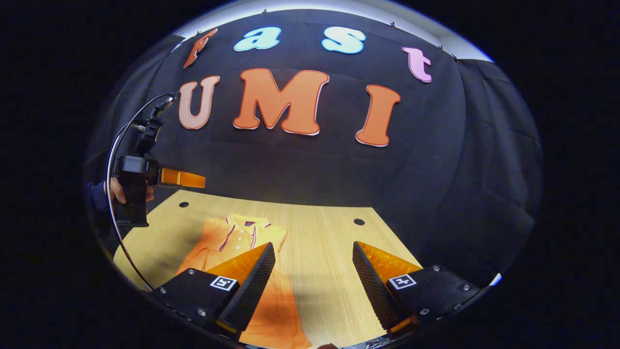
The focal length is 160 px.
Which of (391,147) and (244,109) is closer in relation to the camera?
(244,109)

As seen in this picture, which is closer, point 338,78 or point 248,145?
point 338,78

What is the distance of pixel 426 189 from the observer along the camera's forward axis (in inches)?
23.45

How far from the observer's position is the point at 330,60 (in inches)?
17.07

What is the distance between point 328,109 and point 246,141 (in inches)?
13.72

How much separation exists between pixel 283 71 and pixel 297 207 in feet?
2.148

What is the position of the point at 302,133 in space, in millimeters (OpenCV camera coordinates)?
(-35, -197, 569)

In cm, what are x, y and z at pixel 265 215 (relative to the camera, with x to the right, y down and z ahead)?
(-18.5, 16.9, 60.3)

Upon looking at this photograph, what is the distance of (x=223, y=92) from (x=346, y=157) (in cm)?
60.7

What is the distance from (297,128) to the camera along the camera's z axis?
55.9cm

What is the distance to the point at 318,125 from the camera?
55.9cm

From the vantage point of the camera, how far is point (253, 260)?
105 mm

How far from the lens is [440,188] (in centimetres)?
52.5

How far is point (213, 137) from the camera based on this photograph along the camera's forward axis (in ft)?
1.823

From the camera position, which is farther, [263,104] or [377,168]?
[377,168]

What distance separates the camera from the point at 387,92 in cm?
49.5

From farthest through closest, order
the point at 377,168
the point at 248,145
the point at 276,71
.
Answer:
the point at 377,168
the point at 248,145
the point at 276,71

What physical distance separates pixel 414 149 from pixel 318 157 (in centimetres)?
46.7

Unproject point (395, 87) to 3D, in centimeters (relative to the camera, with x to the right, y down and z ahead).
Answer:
(35.7, -44.3, 48.3)

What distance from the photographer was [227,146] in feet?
1.893

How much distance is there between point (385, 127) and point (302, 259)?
0.633m

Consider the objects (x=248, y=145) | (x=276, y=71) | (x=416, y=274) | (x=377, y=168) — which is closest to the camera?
(x=416, y=274)

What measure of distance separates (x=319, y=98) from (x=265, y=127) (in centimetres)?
23.9
